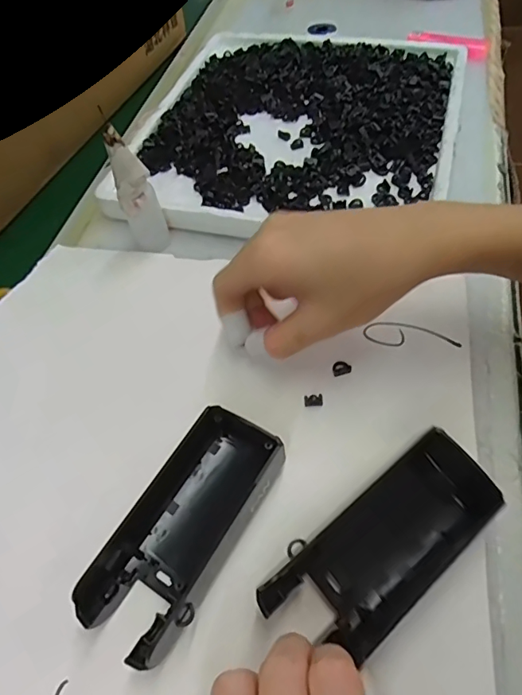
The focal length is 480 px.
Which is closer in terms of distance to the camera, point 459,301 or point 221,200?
point 459,301

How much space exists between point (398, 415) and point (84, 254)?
244 mm

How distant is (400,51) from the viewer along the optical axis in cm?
45.2

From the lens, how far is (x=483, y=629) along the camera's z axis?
203 mm

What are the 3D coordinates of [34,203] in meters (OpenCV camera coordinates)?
(-0.199, -0.127, 0.423)

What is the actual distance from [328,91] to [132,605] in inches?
16.08

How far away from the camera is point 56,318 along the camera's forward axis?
322 millimetres

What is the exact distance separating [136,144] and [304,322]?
25.2 centimetres

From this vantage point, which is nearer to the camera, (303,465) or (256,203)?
(303,465)

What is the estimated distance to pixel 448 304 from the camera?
30.0 centimetres

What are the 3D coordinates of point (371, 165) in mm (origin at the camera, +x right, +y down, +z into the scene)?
(83, -137, 361)

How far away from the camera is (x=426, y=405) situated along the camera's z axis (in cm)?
26.2

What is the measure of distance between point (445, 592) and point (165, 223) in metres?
0.285

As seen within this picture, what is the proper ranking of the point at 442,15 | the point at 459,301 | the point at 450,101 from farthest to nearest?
the point at 442,15, the point at 450,101, the point at 459,301

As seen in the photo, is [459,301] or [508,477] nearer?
[508,477]

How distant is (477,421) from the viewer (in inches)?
10.07

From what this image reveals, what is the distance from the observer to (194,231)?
352mm

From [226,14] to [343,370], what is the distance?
0.514 metres

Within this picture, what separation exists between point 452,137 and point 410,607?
327 millimetres

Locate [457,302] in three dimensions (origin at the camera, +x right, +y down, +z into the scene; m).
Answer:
(0.122, -0.028, 0.298)

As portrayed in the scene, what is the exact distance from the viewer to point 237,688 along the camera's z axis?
155mm

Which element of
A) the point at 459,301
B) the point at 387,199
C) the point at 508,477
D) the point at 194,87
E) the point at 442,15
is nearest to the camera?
the point at 508,477

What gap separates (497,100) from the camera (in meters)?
0.432
